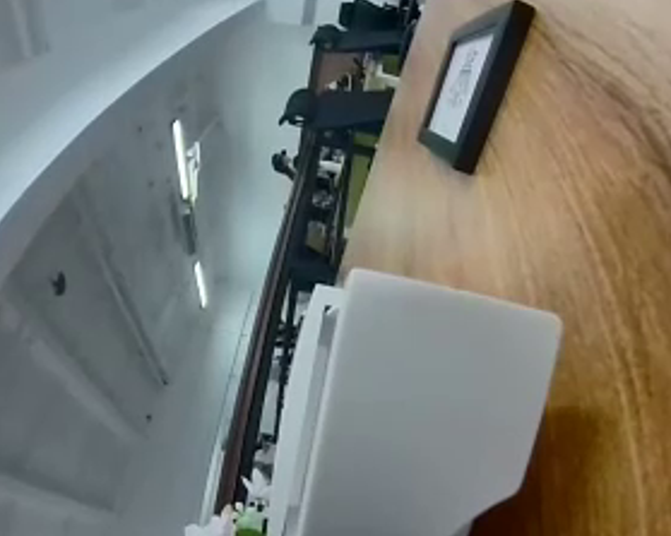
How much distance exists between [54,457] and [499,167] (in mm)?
4246

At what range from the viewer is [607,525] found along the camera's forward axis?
66mm

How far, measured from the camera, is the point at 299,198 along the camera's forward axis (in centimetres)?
176.0

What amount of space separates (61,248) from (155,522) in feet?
11.30

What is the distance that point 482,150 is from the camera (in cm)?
24.2

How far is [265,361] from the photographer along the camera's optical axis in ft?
3.58

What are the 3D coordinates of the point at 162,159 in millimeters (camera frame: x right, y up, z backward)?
(-2394, 1627, -5088)

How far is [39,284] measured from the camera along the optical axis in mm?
2809

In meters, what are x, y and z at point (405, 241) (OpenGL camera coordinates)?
(0.073, 0.029, -0.391)

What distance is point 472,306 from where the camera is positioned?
0.330 feet

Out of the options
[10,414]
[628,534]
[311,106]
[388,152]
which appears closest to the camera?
[628,534]

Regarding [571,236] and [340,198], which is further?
[340,198]

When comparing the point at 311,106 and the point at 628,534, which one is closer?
the point at 628,534

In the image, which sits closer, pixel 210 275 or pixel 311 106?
pixel 311 106

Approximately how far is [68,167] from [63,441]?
2.88 metres

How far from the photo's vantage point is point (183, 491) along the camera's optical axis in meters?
3.86

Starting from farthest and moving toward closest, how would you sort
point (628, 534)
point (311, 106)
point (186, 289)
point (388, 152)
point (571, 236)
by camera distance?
point (186, 289), point (311, 106), point (388, 152), point (571, 236), point (628, 534)

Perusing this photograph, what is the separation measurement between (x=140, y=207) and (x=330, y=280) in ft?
13.72

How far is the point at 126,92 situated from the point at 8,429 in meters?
2.72

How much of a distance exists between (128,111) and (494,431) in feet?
9.36

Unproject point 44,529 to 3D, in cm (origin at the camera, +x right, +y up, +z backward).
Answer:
(-295.3, -228.6, -233.5)

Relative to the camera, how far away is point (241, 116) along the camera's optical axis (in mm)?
5542

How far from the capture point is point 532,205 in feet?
0.54
